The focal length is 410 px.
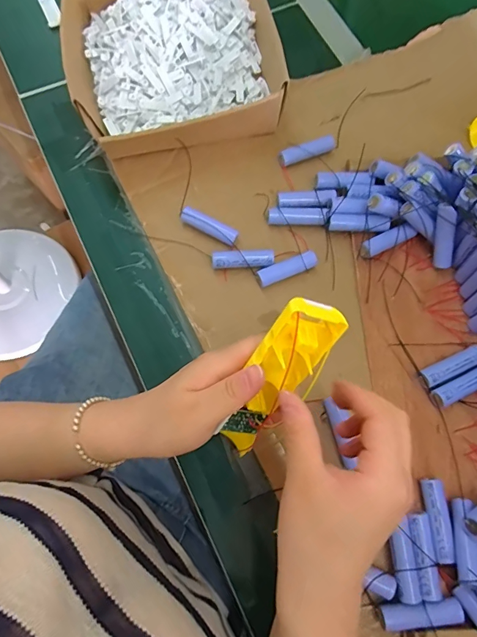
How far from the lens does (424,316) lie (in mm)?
423

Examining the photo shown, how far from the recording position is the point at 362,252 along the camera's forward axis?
0.429 metres

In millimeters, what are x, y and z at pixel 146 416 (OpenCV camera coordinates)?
(-64, 68, 282)

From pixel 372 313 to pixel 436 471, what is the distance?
0.522ft

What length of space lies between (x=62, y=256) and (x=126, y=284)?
780 millimetres

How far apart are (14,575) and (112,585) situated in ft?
0.185

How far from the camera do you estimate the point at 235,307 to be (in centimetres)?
43.3

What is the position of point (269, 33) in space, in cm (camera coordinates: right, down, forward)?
(3.8, -34.7, 49.7)

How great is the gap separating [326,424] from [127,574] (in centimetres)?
21.4

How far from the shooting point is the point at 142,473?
1.560 feet

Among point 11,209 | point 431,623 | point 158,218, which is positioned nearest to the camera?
point 431,623

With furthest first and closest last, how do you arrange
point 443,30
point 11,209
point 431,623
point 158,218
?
1. point 11,209
2. point 443,30
3. point 158,218
4. point 431,623

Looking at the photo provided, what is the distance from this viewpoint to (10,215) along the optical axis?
1.264 metres

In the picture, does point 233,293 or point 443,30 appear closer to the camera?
point 233,293

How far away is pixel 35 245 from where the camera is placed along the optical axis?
112.0 cm

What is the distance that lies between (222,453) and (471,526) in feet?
0.713

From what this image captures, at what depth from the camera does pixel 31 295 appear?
41.54 inches

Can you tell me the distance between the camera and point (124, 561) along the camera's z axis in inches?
10.27

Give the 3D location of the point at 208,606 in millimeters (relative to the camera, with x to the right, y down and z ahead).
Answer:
(-22, 208, 295)

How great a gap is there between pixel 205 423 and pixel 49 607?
0.410 feet

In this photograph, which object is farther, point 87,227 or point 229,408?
point 87,227

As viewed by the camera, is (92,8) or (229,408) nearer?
(229,408)

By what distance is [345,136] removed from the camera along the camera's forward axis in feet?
1.665
